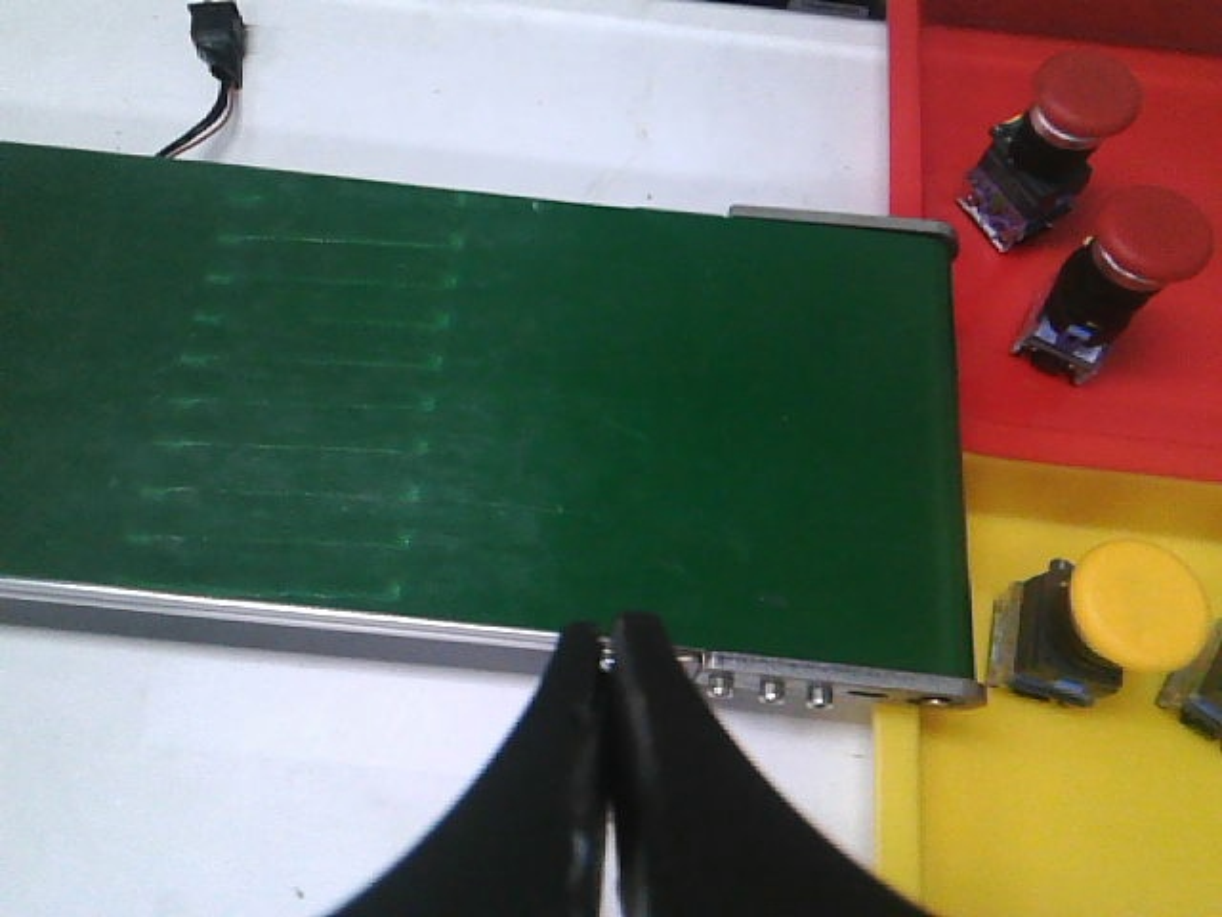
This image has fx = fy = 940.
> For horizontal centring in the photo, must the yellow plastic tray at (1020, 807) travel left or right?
left
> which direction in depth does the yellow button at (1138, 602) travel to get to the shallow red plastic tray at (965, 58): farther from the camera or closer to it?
farther
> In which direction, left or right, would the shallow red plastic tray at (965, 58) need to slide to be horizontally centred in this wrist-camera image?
left
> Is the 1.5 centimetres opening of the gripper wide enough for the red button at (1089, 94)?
no
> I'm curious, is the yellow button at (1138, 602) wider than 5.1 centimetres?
no
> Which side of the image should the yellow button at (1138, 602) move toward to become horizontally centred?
left
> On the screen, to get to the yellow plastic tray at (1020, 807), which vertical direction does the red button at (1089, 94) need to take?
down
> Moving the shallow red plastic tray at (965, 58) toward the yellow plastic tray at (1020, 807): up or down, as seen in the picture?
down
